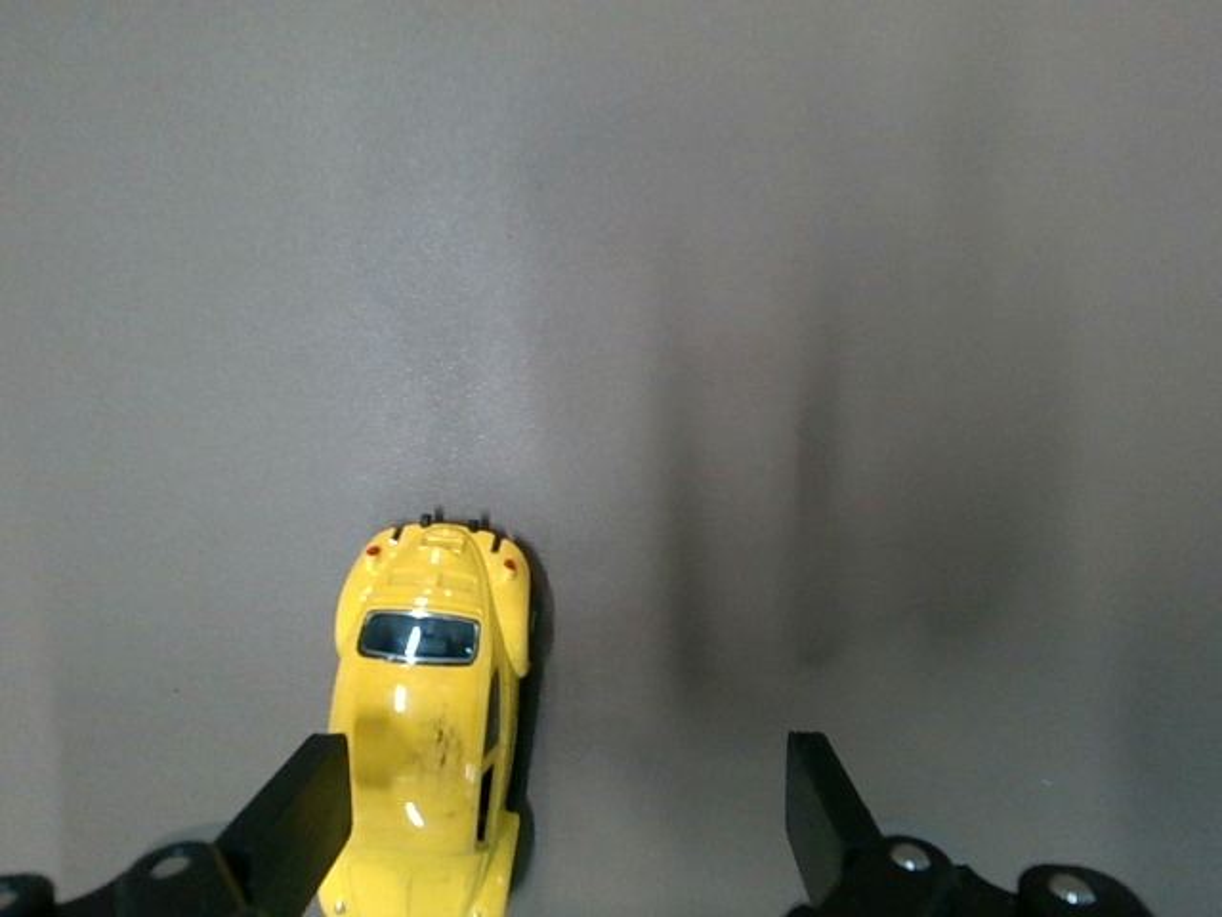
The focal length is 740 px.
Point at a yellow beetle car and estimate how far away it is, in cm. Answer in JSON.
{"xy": [434, 600], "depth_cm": 16.1}
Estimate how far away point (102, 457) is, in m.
0.19
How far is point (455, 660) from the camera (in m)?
0.16
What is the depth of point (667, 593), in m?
0.19
